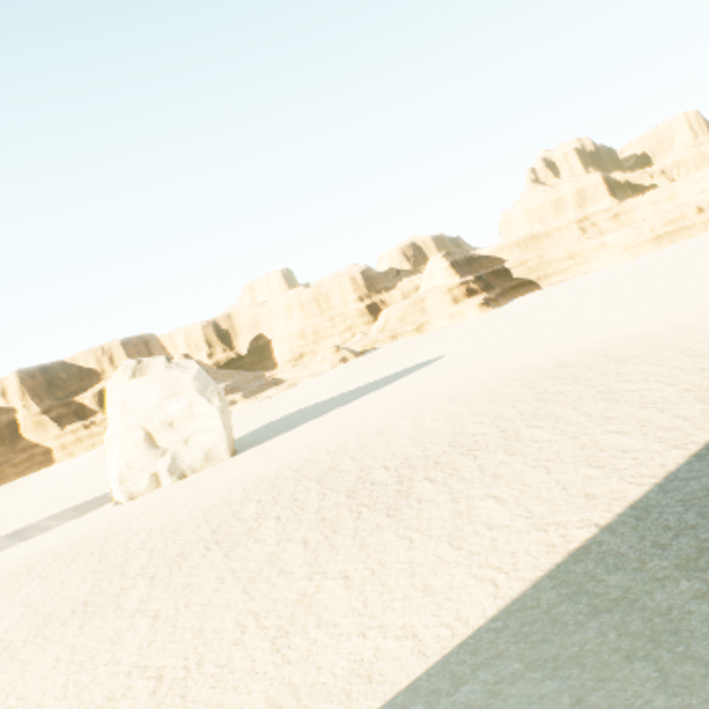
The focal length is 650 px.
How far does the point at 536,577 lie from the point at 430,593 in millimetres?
1959

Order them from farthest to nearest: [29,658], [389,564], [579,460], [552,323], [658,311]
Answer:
[552,323] > [658,311] > [29,658] > [579,460] > [389,564]

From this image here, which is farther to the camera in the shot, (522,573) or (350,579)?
(350,579)

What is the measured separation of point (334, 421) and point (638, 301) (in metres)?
19.8

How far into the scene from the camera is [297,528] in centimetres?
1837

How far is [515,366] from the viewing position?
103ft

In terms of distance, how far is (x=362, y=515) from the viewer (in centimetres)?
1702

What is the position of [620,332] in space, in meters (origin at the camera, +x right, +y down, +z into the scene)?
(12.75, -1.03, 29.73)

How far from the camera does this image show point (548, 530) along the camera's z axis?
11446 mm

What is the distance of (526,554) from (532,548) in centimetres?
21

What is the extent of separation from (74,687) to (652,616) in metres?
11.3

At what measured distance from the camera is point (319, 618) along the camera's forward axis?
11.9 m

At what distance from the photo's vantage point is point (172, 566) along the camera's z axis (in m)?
19.6

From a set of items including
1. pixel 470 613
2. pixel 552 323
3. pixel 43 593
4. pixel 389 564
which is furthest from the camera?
pixel 552 323

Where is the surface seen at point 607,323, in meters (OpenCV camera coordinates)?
(13.81, -1.61, 33.84)

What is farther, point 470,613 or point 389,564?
point 389,564

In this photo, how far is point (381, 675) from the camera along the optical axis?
9.10 metres

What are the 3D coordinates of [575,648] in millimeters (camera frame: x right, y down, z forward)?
(2772, 3699, 7733)

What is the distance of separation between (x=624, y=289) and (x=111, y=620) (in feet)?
142

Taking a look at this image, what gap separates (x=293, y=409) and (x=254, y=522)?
105ft

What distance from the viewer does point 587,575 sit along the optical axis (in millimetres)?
9321

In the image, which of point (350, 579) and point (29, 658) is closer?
point (350, 579)

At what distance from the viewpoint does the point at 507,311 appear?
72.6 meters
